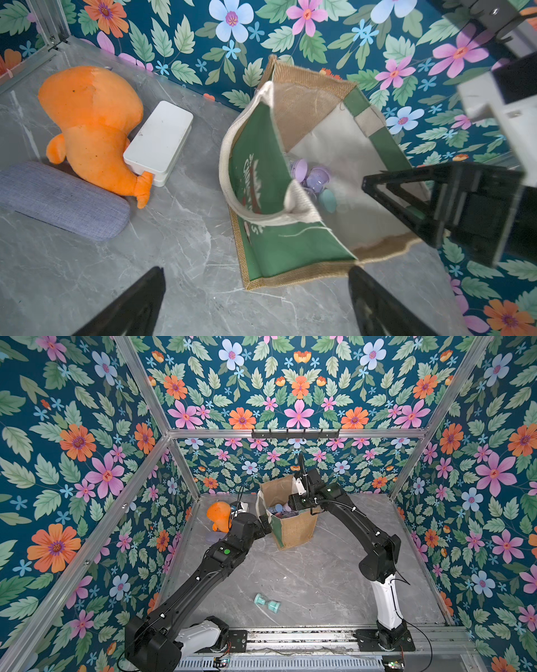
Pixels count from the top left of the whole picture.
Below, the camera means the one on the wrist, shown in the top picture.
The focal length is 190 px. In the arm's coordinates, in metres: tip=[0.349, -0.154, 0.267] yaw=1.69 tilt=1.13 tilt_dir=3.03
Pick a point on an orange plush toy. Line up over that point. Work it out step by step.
Orange plush toy: pixel (93, 125)
Spot straight below the gripper: (188, 297)
Gap right in the picture ≈ -0.185 m
Gap up in the picture ≈ 0.196 m
Picture right, in the arm's axes = (cos(yaw), sin(yaw)) = (cos(1.69), sin(1.69)) = (-0.119, 0.993)
Picture up, in the arm's axes = (-sin(yaw), cos(yaw)) = (-0.993, -0.119)
Move = gap right × picture right + gap up × picture up = -0.185 × (-0.119, 0.993) + 0.196 × (-0.993, -0.119) = (-0.173, -0.207) m
Target = tip + move = (0.349, -0.154) + (-0.173, -0.207) = (0.176, -0.361) m
Length of the move = √((-0.173)² + (-0.207)²) = 0.270 m
Lined up before moving (within 0.02 m)? 0.270 ≥ 0.02, so no
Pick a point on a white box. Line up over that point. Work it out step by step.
White box: pixel (160, 139)
Spot straight below the gripper: (188, 297)
Gap right in the picture ≈ -0.098 m
Gap up in the picture ≈ 0.213 m
Picture right, in the arm's axes = (cos(yaw), sin(yaw)) = (cos(1.69), sin(1.69)) = (-0.119, 0.993)
Picture up, in the arm's axes = (-sin(yaw), cos(yaw)) = (-0.993, -0.119)
Move = gap right × picture right + gap up × picture up = -0.098 × (-0.119, 0.993) + 0.213 × (-0.993, -0.119) = (-0.200, -0.123) m
Target = tip + move = (0.349, -0.154) + (-0.200, -0.123) = (0.149, -0.277) m
Length of the move = √((-0.200)² + (-0.123)²) = 0.235 m
Lined up before moving (within 0.02 m)? 0.235 ≥ 0.02, so no
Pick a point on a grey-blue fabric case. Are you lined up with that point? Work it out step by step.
Grey-blue fabric case: pixel (57, 201)
Spot straight below the gripper: (188, 297)
Gap right in the picture ≈ -0.189 m
Gap up in the picture ≈ 0.095 m
Picture right, in the arm's axes = (cos(yaw), sin(yaw)) = (cos(1.69), sin(1.69)) = (-0.119, 0.993)
Picture up, in the arm's axes = (-sin(yaw), cos(yaw)) = (-0.993, -0.119)
Move = gap right × picture right + gap up × picture up = -0.189 × (-0.119, 0.993) + 0.095 × (-0.993, -0.119) = (-0.072, -0.199) m
Target = tip + move = (0.349, -0.154) + (-0.072, -0.199) = (0.277, -0.353) m
Length of the move = √((-0.072)² + (-0.199)²) = 0.212 m
Lined up (within 0.02 m)? 0.212 ≥ 0.02, so no
